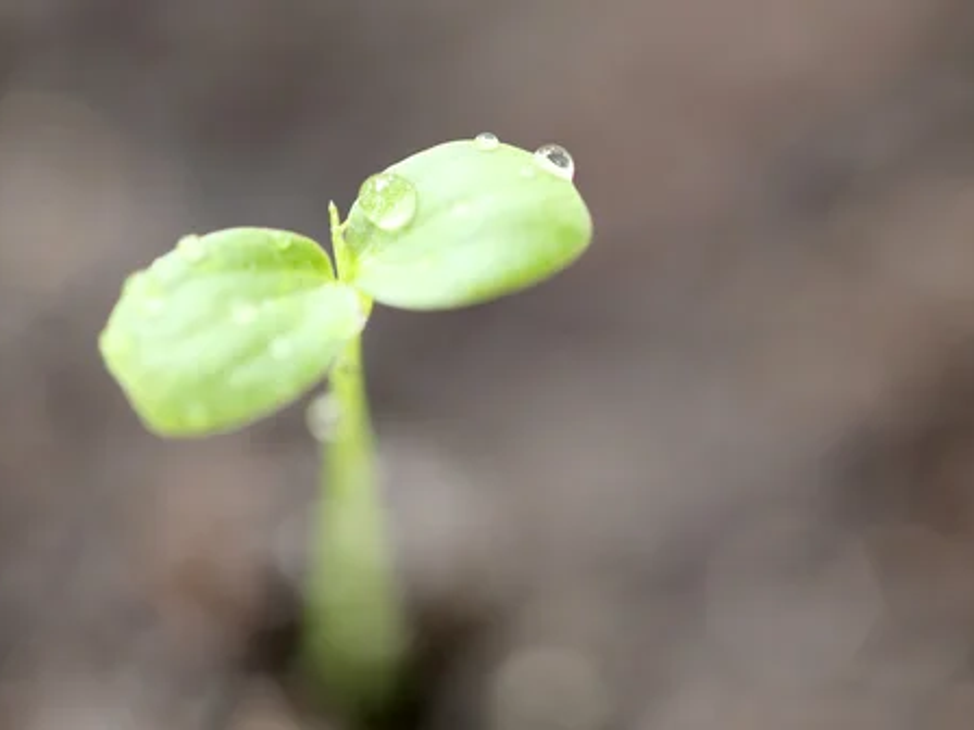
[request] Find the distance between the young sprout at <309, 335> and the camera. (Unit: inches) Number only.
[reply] 3.7
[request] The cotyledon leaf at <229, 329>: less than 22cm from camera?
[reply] yes
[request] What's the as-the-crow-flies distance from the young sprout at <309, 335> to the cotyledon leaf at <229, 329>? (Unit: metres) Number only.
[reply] 0.004
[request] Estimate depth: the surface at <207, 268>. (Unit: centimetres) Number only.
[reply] 9.5
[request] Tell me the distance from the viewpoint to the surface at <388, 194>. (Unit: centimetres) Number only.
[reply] 9.8
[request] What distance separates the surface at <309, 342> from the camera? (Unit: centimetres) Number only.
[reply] 9.3
